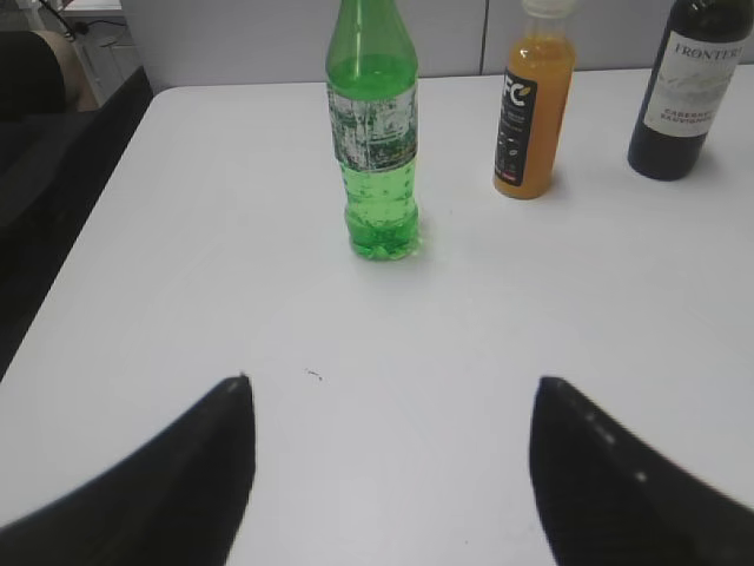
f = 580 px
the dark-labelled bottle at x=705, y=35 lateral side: Right.
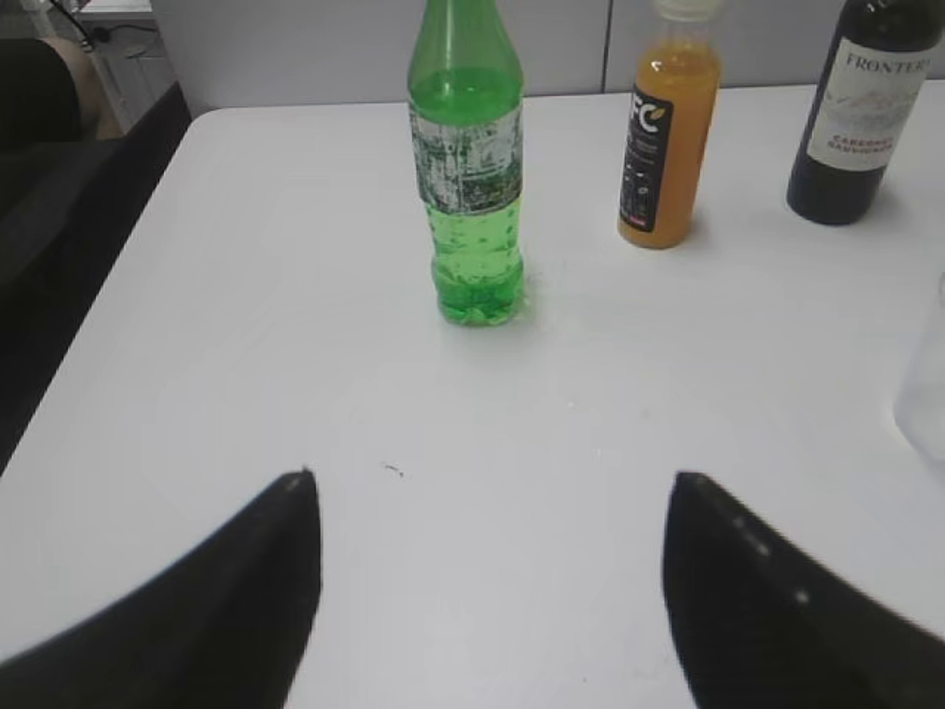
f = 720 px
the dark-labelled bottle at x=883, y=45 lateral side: Right.
